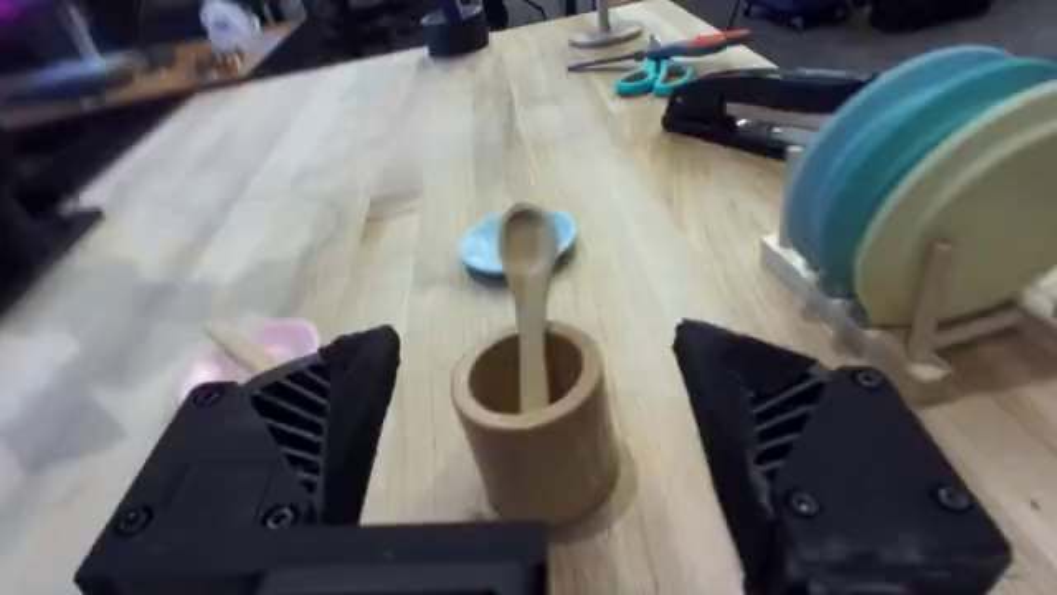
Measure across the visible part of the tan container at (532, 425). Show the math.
Physical span ≈ 5.2 cm
Opposite edges: (469, 438), (609, 413)
Span in pixels = √((609 − 469)² + (438 − 413)²) = 142 px
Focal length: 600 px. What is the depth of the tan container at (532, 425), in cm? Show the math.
Distance from the camera = focal length × physical span / span in pixels = 600 × 5.2 / 142 = 22.0 cm
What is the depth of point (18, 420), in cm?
36.8
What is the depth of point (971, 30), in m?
2.644
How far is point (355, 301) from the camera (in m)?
0.391
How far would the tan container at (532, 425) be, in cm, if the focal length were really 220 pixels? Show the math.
Distance from the camera = focal length × physical span / span in pixels = 220 × 5.2 / 142 = 8.1 cm
